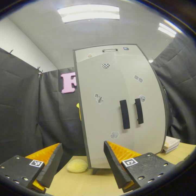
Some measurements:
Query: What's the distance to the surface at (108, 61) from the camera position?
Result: 54.1 centimeters
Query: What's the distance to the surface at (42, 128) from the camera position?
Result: 87.3 centimeters
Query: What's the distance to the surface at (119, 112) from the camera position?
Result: 45.1 centimeters
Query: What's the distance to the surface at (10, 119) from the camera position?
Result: 49.9 centimeters
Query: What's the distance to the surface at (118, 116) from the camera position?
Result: 44.5 centimeters
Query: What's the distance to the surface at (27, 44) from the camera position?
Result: 137.9 centimeters
